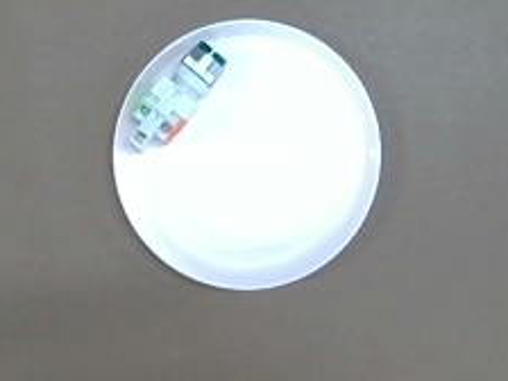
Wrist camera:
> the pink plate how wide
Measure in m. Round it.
0.19
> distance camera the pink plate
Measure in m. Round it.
0.62
